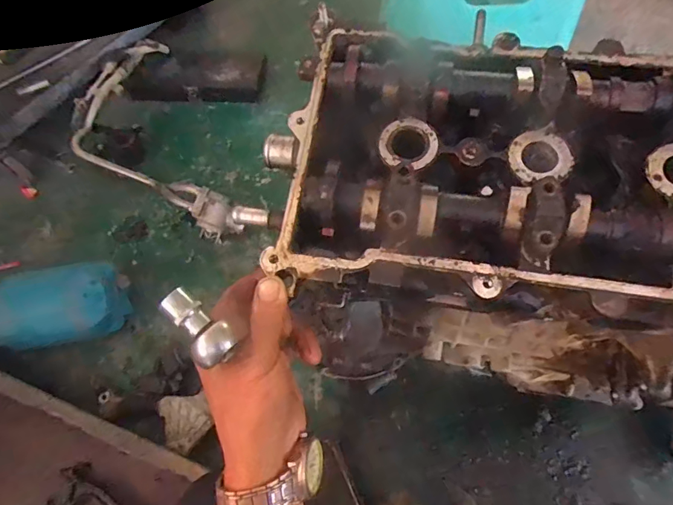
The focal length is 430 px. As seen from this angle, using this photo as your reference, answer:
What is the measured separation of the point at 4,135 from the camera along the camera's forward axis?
0.886 meters

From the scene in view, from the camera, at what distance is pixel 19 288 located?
0.671 metres

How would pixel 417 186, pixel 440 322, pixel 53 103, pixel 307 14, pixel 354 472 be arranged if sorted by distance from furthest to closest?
pixel 307 14 → pixel 53 103 → pixel 354 472 → pixel 440 322 → pixel 417 186

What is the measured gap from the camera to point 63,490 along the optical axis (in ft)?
2.180

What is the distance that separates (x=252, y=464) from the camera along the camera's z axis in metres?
0.263

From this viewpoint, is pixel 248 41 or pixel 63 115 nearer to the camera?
pixel 63 115

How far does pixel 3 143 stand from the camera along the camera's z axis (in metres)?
0.885

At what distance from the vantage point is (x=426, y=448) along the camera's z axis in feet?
2.253

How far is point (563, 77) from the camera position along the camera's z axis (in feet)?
0.925

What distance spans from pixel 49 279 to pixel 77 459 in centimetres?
28.5

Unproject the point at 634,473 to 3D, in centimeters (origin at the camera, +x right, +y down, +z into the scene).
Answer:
(44.4, 32.9, 64.6)

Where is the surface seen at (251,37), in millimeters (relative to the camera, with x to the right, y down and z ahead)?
(-244, -615, 1238)

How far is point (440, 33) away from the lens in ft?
2.270

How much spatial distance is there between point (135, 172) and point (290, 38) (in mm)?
639

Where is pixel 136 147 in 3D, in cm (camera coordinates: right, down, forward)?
(-43.6, -23.0, 94.6)

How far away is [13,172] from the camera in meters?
0.907

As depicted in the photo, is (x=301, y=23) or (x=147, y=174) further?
(x=301, y=23)

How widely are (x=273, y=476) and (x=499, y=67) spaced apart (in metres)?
0.314

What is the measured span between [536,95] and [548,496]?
2.050 feet

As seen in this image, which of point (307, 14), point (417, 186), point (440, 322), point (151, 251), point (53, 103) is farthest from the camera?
point (307, 14)

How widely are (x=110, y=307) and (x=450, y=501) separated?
62.8 cm

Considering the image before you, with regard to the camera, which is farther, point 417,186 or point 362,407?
point 362,407

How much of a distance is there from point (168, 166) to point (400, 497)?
2.540ft
